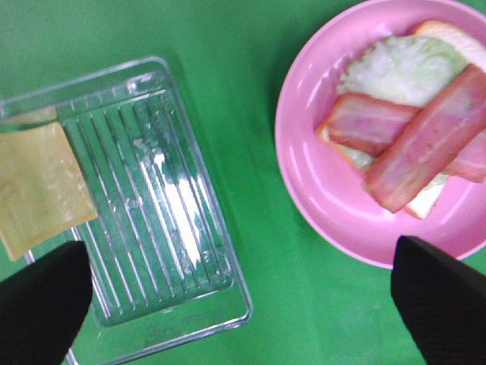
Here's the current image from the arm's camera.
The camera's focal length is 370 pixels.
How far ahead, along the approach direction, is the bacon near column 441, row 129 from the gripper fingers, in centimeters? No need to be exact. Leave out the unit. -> 17
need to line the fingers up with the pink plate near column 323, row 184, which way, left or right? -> right
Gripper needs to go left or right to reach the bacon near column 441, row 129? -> right
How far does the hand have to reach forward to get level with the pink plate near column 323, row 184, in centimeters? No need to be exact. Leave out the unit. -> 18
